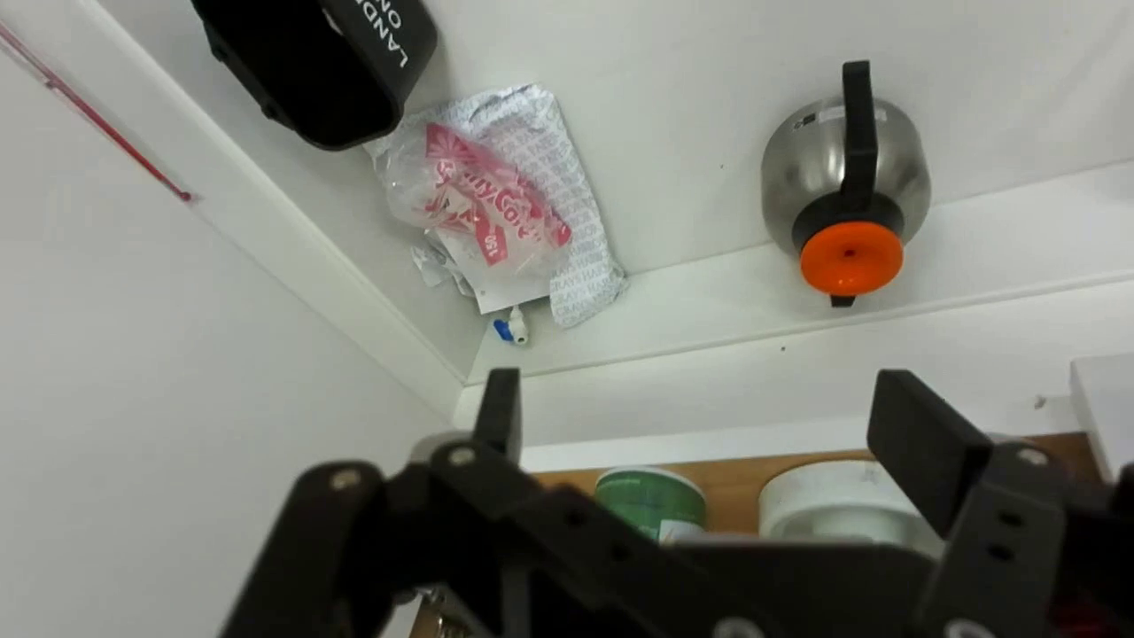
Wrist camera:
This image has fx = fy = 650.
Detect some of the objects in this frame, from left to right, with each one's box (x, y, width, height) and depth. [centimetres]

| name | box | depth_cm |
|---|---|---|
| clear plastic bag | [382, 122, 189, 156] | 69.9 |
| green can | [595, 467, 111, 76] | 35.6 |
| white container | [759, 461, 184, 95] | 30.6 |

